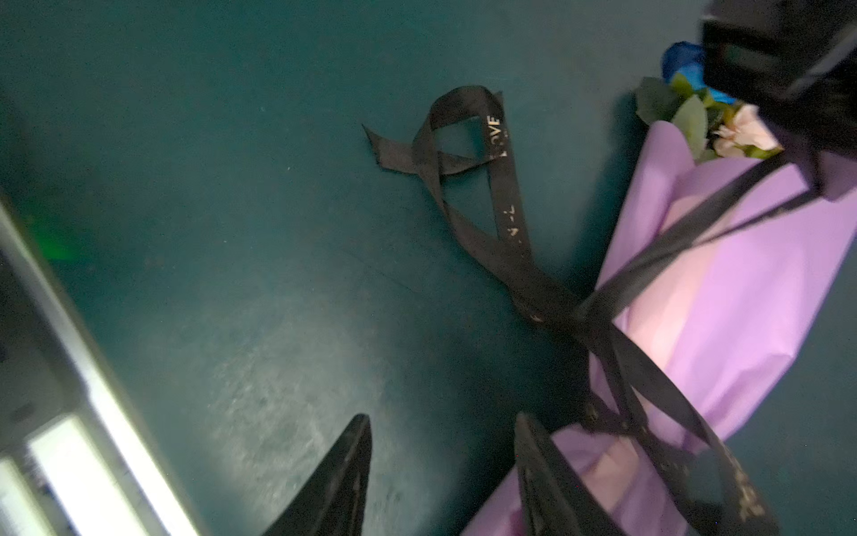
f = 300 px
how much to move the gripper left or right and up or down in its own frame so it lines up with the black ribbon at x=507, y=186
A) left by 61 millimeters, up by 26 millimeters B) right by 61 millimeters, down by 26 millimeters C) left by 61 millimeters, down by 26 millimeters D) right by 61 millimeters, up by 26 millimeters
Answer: D
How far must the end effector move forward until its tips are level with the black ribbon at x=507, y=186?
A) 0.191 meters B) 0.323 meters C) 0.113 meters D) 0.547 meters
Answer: A
